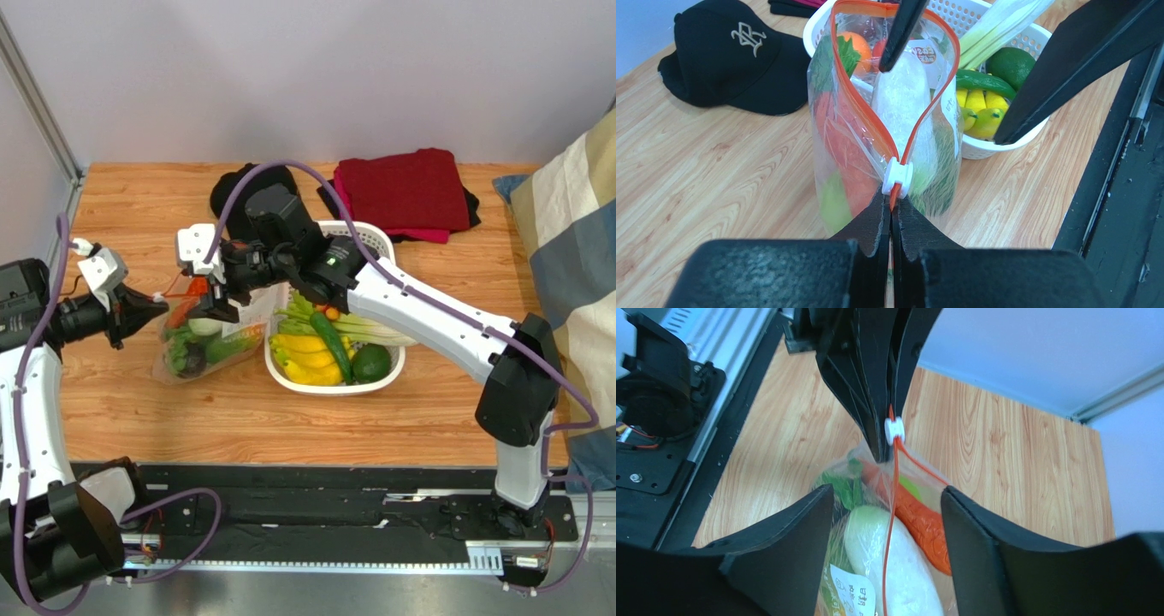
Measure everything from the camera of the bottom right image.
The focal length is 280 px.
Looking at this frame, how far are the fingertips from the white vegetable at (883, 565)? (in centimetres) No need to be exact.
9 centimetres.
